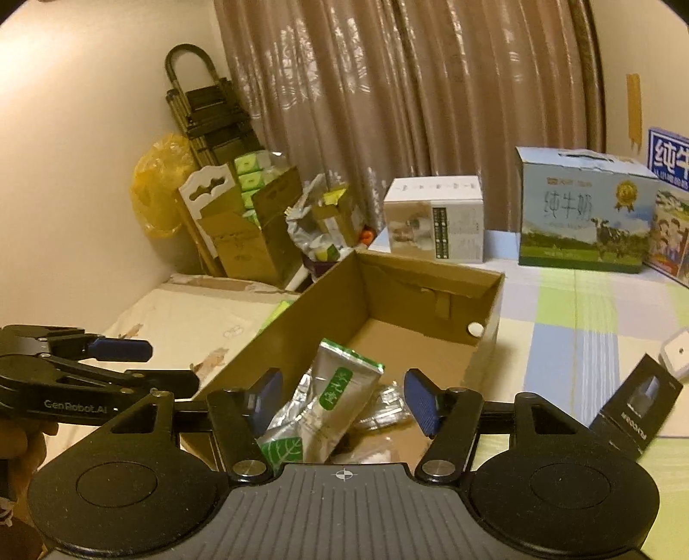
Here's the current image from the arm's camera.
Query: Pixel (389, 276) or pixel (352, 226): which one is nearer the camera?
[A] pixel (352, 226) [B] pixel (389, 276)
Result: B
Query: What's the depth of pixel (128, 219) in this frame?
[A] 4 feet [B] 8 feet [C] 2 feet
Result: A
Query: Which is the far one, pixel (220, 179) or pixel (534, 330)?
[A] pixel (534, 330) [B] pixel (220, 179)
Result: B
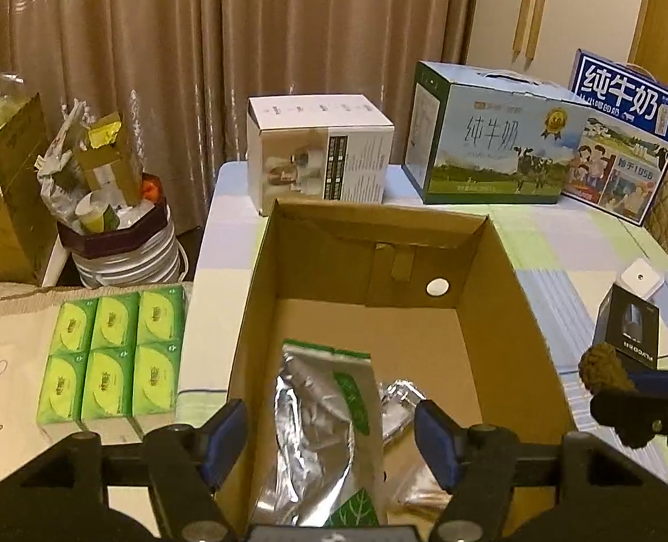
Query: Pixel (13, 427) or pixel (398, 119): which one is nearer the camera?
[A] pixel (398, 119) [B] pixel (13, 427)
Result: B
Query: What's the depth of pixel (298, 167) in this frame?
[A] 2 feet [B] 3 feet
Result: A
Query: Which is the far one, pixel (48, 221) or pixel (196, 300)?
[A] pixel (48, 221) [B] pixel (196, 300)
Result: A
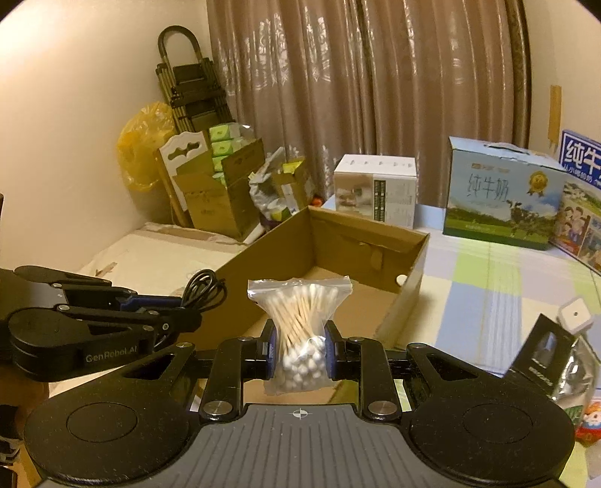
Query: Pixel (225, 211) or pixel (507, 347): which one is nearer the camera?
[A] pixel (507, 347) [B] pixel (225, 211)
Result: A
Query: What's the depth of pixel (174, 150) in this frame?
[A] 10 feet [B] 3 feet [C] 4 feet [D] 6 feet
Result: C
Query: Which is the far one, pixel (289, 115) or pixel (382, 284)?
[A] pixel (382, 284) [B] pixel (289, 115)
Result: B
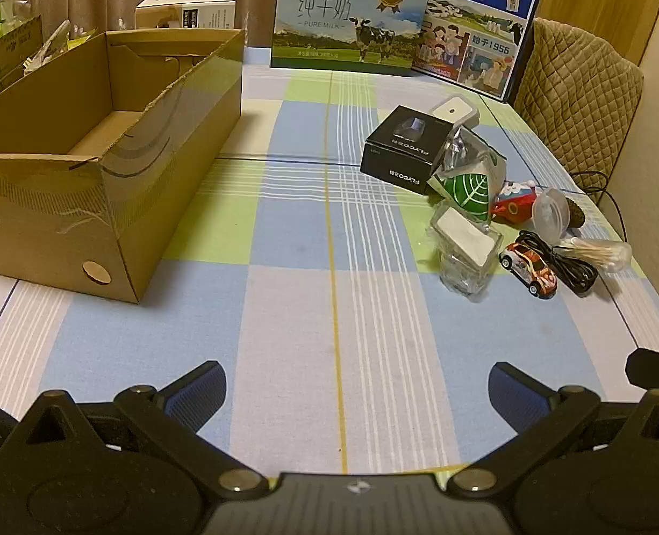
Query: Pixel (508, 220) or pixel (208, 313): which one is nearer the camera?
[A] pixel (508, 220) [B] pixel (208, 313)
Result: B
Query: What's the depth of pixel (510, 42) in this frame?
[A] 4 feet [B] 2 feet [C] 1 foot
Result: B
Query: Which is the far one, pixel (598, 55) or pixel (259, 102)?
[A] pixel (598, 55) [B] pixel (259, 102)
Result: A
